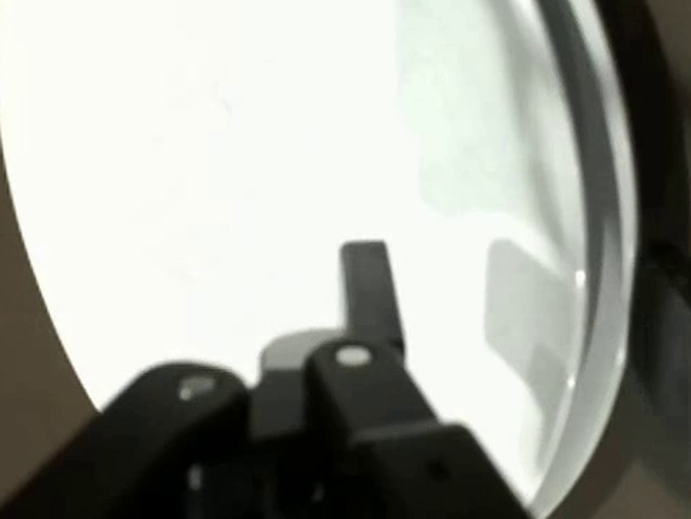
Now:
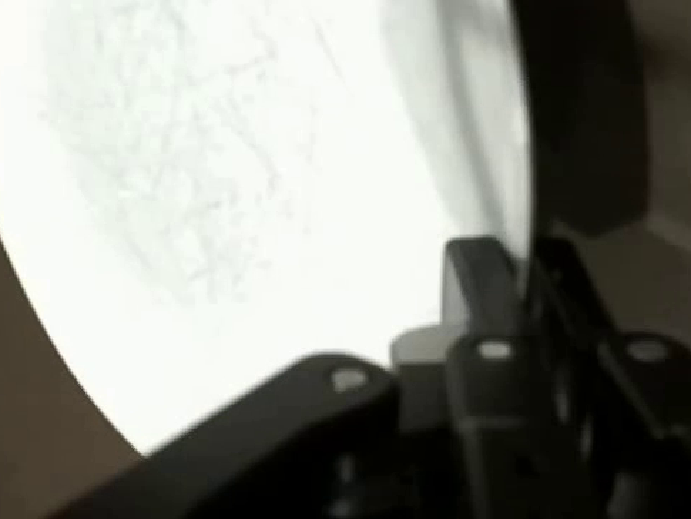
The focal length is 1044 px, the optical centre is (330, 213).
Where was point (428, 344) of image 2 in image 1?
moved
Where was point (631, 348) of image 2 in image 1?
on the gripper
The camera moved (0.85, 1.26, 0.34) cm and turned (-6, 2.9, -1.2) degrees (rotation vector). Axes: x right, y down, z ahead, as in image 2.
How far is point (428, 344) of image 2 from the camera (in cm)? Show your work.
Match in image 1: it moved, so can't triangulate
Estimated depth ≈ 14.0 cm
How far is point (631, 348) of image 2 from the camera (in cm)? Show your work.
Match in image 1: it moves with the camera, so can't triangulate
Estimated depth ≈ 13.4 cm
